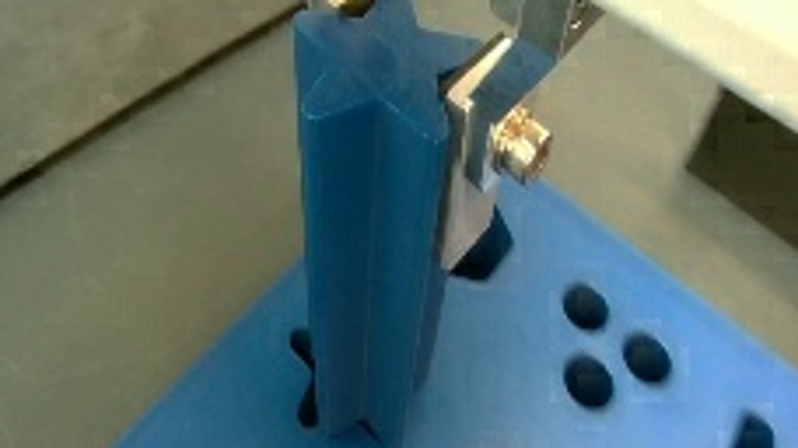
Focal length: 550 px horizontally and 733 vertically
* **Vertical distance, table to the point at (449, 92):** 14.3 centimetres.
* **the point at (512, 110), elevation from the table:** 14.5 centimetres.
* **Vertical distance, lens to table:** 21.4 centimetres.
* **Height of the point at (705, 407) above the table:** 4.7 centimetres.
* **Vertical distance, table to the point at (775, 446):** 4.6 centimetres.
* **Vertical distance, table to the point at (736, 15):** 18.0 centimetres.
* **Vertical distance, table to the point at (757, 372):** 4.8 centimetres.
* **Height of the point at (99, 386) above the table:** 0.0 centimetres.
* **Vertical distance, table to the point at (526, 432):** 4.7 centimetres.
